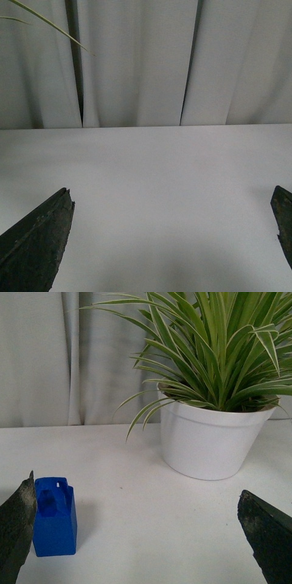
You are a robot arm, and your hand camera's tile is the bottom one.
What lateral offset do the fingertips have to make up to be aligned with the white pot near 210,438?
A. left by 134mm
B. right by 134mm
Answer: B.
how far ahead of the gripper tips is the white pot near 210,438 along its axis
A. 233mm
B. 111mm
Answer: A.
